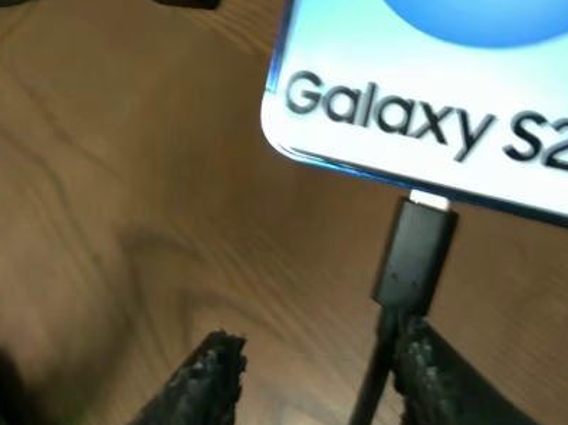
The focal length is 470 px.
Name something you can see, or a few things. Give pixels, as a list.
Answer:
- charger (367, 392)

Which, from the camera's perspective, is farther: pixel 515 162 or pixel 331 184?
pixel 331 184

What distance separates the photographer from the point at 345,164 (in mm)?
85

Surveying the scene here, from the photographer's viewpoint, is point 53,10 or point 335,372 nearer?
point 335,372

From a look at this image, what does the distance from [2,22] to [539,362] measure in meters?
0.827

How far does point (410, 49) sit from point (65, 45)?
66.6 cm

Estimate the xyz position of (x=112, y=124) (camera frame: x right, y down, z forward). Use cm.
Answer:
(-18.9, -9.8, 52.0)

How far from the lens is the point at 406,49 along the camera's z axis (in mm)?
81

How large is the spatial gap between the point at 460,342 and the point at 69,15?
667mm

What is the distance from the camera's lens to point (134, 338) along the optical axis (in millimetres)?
391

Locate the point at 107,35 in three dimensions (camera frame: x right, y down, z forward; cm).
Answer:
(-22.7, -22.9, 60.0)

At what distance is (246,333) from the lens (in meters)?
0.351

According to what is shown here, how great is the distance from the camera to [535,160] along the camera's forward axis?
75 mm

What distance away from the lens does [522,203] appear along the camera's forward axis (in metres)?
0.077

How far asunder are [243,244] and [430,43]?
314mm

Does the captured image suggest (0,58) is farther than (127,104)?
Yes

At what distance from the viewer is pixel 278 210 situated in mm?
383

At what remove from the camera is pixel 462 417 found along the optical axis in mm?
64
